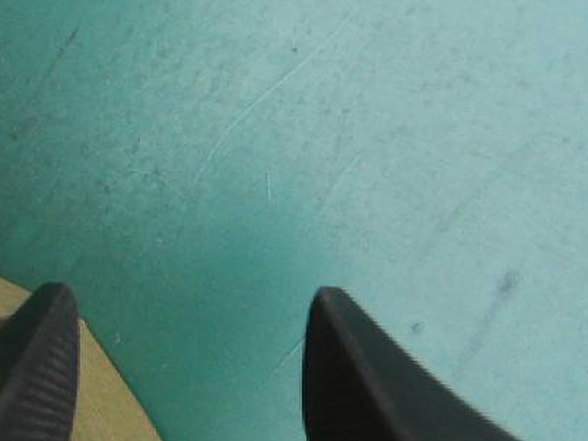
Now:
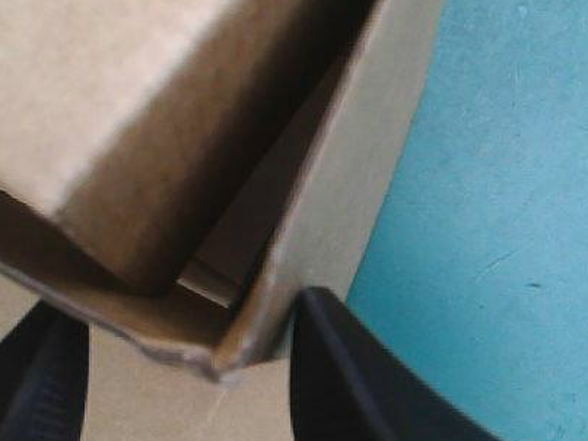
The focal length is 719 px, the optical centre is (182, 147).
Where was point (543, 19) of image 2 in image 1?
[176, 250]
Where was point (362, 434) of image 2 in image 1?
on the gripper
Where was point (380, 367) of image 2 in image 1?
on the gripper
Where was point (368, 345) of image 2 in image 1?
on the gripper
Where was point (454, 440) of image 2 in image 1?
on the gripper
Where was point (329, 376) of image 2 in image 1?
on the gripper
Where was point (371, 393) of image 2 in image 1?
on the gripper
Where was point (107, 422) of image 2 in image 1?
out of view
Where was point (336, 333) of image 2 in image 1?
on the gripper
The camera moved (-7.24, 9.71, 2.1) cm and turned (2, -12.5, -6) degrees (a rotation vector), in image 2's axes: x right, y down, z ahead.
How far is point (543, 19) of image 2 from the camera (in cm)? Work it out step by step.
Same point in image 1: (176, 250)
Lens distortion: small
With the camera's turn undone = (176, 250) rotated by (-2, 12.5, 6) degrees = (323, 285)
Parallax in y = 285 - 19 = 266 px
Pixels from centre = 285 - 147 = 138 px
Depth = (focal length * move down - pixels from centre * move ahead) / parallax = (719 * 9.71 - 138 * 2.1) / 266 = (6981.49 - 289.8) / 266 = 6691.69 / 266 = 25.2 cm
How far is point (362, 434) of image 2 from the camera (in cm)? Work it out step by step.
Same point in image 1: it moves with the camera, so can't triangulate
Depth: about 8.2 cm
